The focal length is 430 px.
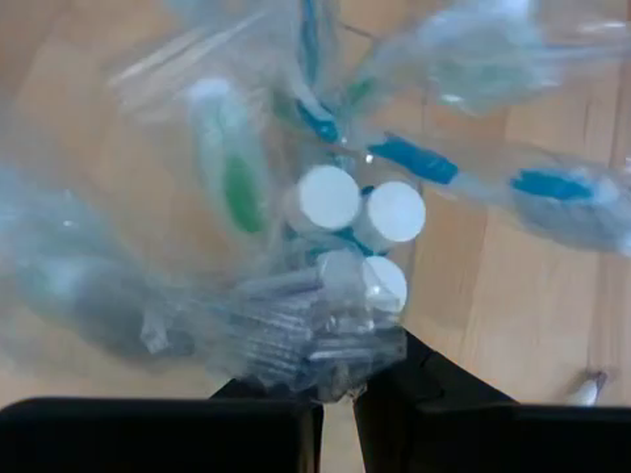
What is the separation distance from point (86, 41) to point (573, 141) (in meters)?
0.333

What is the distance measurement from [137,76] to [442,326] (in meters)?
0.228

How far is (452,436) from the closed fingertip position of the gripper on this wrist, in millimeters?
63

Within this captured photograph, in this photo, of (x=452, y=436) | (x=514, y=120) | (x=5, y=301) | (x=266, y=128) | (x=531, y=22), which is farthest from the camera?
(x=531, y=22)

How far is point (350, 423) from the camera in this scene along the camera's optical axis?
23.3cm

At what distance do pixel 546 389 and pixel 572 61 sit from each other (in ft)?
0.813

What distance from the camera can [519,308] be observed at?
0.282 meters

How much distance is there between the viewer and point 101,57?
0.742 ft

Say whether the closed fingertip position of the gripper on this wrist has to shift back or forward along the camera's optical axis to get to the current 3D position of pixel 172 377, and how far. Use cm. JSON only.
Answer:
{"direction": "forward", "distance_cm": 9.8}

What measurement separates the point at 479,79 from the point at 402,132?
0.258 ft

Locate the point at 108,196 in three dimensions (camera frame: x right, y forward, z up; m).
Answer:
(-0.107, 0.215, 0.021)

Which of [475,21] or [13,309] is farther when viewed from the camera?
[475,21]

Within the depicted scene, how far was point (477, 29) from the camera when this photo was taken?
0.311 m

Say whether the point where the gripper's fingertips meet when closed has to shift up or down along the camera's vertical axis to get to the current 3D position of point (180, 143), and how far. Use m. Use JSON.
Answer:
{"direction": "up", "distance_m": 0.071}

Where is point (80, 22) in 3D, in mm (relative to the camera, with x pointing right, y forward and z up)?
(-129, 226, 117)

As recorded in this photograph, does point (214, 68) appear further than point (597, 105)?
No

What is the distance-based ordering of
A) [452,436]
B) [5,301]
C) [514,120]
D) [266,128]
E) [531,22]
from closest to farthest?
[452,436] < [5,301] < [266,128] < [514,120] < [531,22]

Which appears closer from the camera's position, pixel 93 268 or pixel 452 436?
pixel 452 436

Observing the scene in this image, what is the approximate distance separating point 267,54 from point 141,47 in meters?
0.073

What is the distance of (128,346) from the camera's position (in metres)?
0.204

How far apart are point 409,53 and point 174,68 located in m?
0.155

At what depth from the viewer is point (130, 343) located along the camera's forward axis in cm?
20.5

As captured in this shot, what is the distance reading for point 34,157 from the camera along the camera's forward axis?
20.7cm

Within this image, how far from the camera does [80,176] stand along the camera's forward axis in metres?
0.212

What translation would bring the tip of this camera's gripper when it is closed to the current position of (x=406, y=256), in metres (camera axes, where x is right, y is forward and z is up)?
(0.051, 0.152, 0.008)

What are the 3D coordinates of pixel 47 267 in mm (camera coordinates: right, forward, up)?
(-130, 199, -15)

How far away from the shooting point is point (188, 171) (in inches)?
9.06
